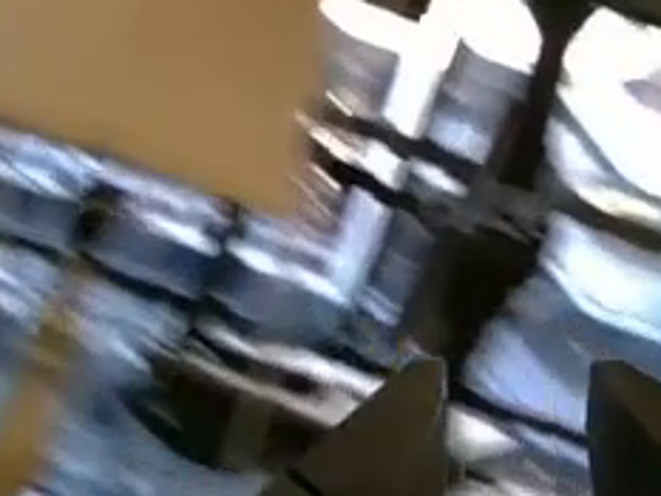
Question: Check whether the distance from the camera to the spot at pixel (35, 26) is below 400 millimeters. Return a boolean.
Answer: False

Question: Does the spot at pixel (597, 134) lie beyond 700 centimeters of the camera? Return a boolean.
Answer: False

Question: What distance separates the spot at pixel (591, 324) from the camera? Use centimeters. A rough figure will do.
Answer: 363 centimeters.

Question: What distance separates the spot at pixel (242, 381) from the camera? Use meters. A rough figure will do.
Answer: 1.29 meters.

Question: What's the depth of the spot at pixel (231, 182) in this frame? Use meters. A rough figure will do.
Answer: 0.60 meters.

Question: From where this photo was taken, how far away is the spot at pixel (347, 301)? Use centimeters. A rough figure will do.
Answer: 334 centimeters.

